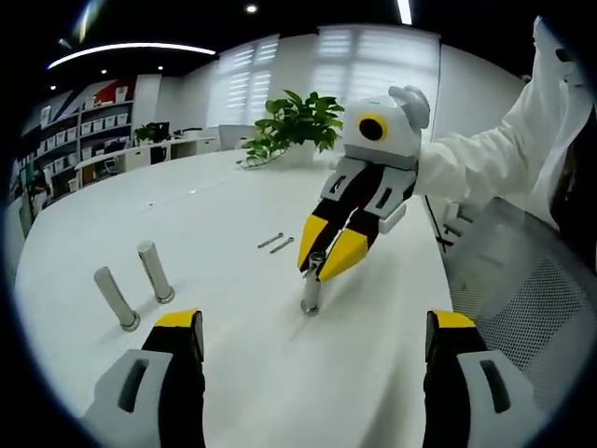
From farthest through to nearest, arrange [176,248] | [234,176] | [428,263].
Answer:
[234,176] > [428,263] > [176,248]

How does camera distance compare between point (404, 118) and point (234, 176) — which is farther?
point (234, 176)

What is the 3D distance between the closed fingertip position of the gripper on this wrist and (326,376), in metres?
0.062

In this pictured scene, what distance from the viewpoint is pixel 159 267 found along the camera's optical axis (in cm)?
14.5

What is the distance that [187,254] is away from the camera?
22.9cm

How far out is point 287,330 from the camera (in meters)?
0.162

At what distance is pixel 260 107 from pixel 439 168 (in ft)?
10.473

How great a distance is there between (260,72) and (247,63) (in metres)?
0.450

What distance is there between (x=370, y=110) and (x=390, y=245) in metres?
0.251

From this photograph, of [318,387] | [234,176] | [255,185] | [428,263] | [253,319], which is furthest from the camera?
[234,176]

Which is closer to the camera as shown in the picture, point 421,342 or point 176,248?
point 421,342

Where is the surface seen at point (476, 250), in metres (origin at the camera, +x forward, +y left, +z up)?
(0.245, -0.277, -0.038)

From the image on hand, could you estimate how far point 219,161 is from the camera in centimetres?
82.4

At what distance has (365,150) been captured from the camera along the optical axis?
0.179 meters

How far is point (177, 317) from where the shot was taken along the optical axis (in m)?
0.078

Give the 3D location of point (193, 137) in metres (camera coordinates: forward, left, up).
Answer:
(2.768, 2.073, 1.585)

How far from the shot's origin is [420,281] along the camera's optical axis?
9.82 inches

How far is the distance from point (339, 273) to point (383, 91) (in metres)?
2.538

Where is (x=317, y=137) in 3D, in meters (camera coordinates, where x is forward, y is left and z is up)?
(0.774, -0.027, 0.380)

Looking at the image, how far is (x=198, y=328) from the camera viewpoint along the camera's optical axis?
0.084m

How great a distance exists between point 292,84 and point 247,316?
3.029 m

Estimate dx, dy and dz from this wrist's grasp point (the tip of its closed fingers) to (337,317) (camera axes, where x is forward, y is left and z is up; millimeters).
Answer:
(69, -23, -32)

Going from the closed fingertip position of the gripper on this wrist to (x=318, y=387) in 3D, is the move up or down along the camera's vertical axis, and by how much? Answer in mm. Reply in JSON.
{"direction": "down", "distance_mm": 65}

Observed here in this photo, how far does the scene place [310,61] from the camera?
2050 mm

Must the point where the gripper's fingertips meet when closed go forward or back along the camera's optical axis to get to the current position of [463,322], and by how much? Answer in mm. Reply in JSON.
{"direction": "back", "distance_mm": 41}

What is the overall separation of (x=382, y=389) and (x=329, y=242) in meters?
0.142
